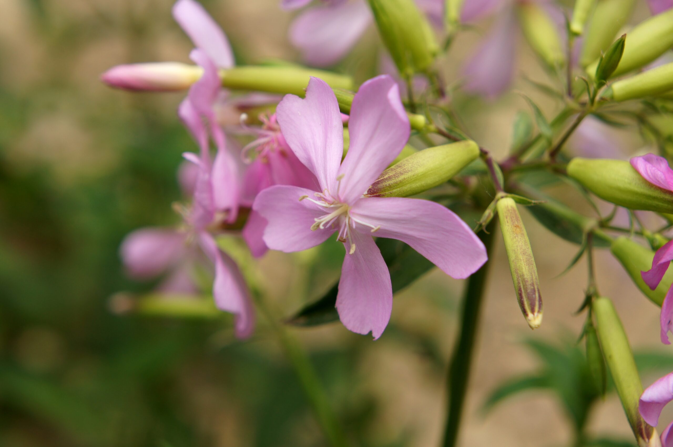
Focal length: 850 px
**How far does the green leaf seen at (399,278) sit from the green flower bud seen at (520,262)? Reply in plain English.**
Straight-line distance, the green flower bud seen at (520,262) to the green leaf seen at (399,278): 18 millimetres.

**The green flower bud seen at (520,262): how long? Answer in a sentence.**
Tip to tip, the green flower bud seen at (520,262) measures about 14 millimetres.

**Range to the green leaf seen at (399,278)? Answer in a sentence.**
The estimated depth of the green leaf seen at (399,278) from the camera is 101 millimetres.

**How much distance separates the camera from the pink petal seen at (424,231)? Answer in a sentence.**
From the viewpoint of this photo, the pink petal seen at (424,231) is 85 millimetres away.

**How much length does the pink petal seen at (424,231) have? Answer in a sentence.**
The longest side of the pink petal seen at (424,231) is approximately 14 millimetres.

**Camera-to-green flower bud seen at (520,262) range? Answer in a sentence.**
The depth of the green flower bud seen at (520,262) is 88 millimetres.

